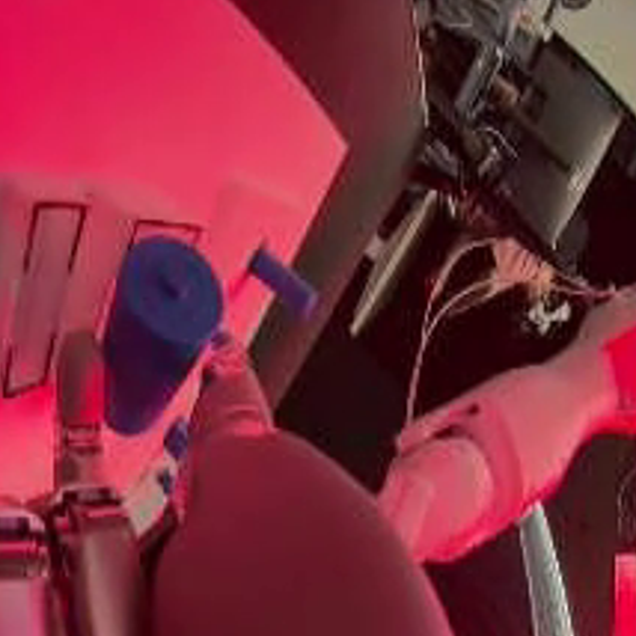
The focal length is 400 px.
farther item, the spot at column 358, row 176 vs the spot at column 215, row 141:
The spot at column 358, row 176.
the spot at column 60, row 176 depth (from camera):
99 mm.
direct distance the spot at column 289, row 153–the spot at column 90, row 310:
151 mm.
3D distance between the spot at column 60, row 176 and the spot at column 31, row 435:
92 mm.
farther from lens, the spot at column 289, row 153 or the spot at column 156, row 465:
The spot at column 156, row 465.
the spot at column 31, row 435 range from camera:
132 mm.
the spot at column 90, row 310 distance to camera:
117 mm.
